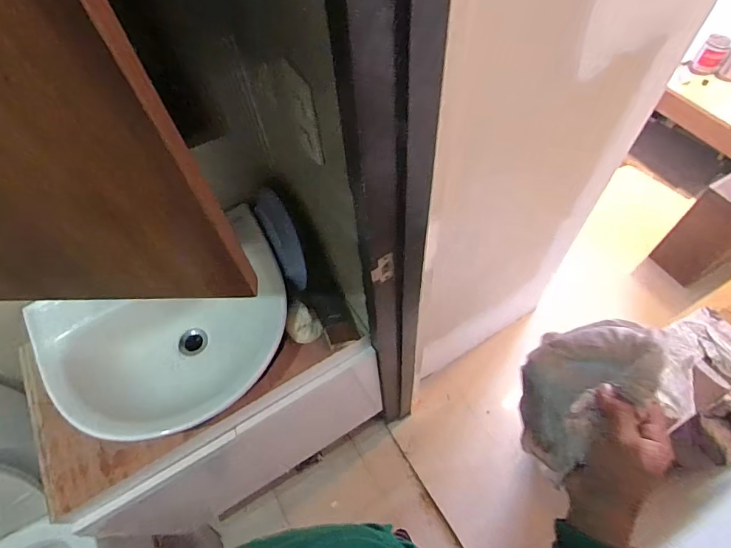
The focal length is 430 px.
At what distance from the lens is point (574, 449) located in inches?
16.77

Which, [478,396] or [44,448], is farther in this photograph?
[478,396]

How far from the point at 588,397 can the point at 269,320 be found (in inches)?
22.81

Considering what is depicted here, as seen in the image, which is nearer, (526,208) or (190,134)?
(190,134)

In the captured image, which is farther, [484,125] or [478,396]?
[478,396]

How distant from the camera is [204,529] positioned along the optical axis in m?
1.233

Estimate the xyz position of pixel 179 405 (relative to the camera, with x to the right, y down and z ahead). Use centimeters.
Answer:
(-36.5, 25.8, 83.6)

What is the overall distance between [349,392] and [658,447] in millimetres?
1143

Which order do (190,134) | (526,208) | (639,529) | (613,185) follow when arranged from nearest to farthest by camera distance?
1. (639,529)
2. (190,134)
3. (526,208)
4. (613,185)

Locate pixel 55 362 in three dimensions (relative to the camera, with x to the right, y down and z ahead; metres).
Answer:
(-0.564, 0.162, 0.773)

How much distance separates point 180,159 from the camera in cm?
31.5

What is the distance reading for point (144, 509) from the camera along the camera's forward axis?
1207 mm

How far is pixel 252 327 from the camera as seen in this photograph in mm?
854

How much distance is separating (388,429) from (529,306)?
1.919 ft

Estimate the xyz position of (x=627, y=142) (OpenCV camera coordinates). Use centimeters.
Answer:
(57.9, -29.1, 93.8)

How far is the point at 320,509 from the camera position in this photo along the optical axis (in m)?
1.264

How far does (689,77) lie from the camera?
1714 mm

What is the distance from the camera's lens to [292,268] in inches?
33.29

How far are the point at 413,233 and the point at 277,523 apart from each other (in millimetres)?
1092

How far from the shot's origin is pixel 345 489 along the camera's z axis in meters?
1.289

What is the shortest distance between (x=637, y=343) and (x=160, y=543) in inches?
52.22

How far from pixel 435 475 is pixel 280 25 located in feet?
3.849

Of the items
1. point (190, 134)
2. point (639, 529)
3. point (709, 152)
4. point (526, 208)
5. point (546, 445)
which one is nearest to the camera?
point (639, 529)
